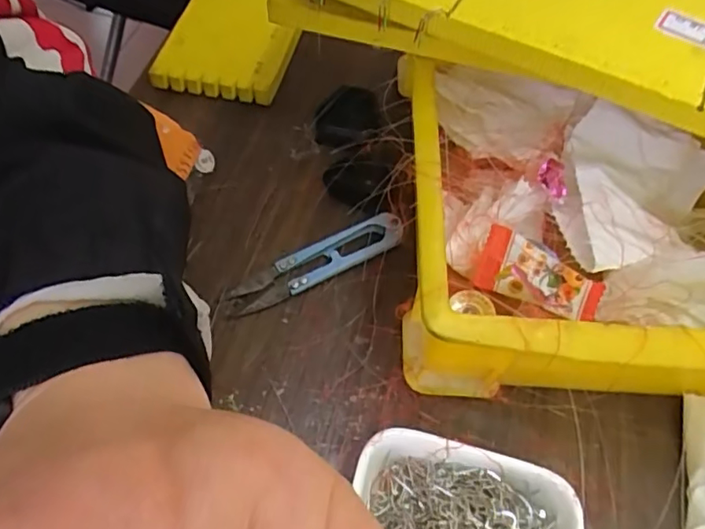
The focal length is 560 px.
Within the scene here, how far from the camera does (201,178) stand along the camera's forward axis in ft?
1.057

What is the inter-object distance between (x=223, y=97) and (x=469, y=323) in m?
0.236

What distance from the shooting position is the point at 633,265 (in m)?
0.252

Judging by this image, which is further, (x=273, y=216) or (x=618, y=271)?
(x=273, y=216)

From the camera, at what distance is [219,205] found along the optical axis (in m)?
0.309

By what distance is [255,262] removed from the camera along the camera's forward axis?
289mm

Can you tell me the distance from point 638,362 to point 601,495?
7.9cm

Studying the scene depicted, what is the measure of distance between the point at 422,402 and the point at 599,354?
8.4 centimetres

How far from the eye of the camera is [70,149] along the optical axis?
0.660 feet

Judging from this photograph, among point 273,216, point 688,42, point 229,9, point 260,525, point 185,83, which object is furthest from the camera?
point 229,9

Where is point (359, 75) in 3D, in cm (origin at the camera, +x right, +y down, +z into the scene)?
(0.4, -11.6, 34.5)

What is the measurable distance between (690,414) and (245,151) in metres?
0.263

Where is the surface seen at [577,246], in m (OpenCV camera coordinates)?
(0.103, -0.009, 0.266)

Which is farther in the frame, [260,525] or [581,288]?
[581,288]

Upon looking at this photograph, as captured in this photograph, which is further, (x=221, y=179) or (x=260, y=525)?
(x=221, y=179)

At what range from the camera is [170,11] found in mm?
797

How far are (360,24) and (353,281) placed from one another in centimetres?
12.6

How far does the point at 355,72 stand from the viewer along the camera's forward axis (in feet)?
1.142

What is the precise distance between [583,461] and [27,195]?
0.245 m

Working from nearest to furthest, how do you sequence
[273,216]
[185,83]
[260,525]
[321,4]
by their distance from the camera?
[260,525]
[321,4]
[273,216]
[185,83]

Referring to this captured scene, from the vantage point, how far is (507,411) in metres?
0.257

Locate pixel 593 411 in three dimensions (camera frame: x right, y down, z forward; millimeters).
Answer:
(108, 66, 260)

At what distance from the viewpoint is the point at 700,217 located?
0.296 m
